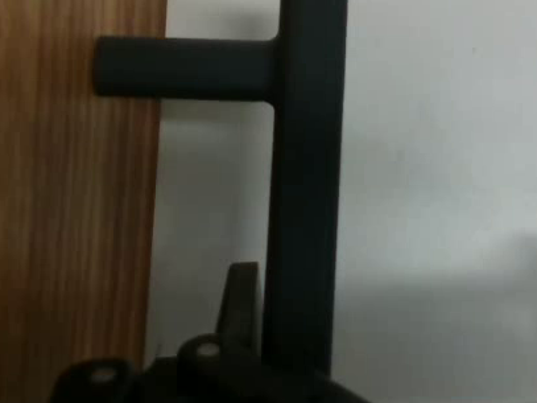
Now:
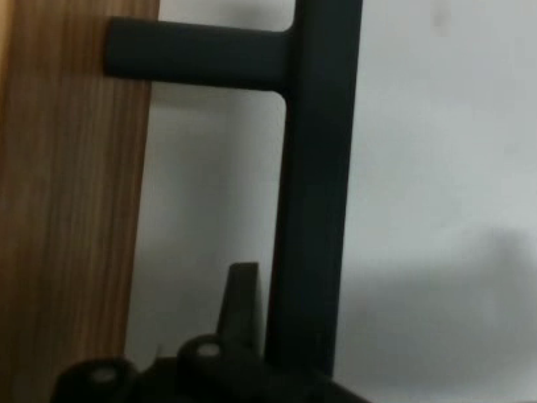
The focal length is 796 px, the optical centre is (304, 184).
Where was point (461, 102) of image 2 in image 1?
out of view
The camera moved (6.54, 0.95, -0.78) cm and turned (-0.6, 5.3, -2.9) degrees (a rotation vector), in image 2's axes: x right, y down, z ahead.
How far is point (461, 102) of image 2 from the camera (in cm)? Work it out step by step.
Match in image 1: out of view, so can't triangulate
Estimated depth ≈ 23.2 cm
